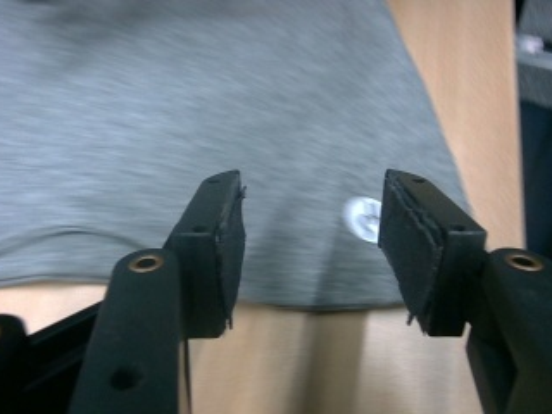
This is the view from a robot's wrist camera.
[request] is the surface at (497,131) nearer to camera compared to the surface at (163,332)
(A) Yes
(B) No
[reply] (B) No
